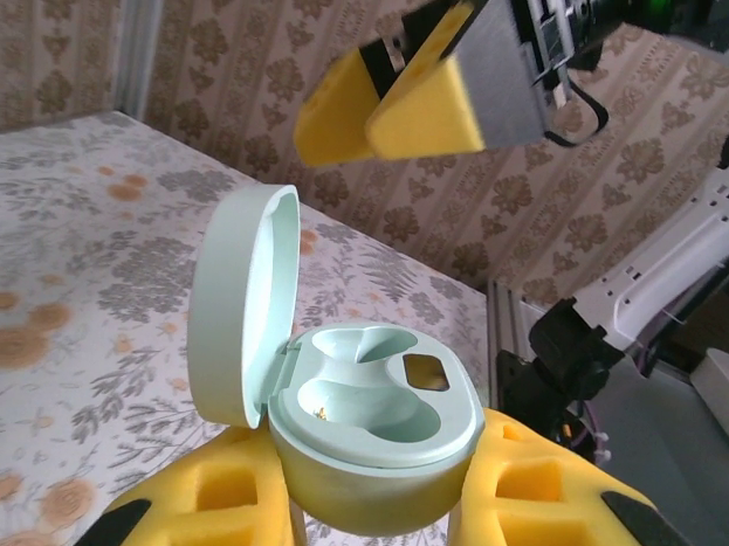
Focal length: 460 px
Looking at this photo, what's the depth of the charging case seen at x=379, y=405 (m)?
about 0.085 metres

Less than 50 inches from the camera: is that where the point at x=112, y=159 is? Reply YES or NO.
YES

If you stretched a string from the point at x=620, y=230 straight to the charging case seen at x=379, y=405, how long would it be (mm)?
about 785 millimetres

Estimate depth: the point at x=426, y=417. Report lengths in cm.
about 8.1 centimetres

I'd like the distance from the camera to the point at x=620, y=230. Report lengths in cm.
about 74.3 centimetres

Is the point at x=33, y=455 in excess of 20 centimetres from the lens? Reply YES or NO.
YES

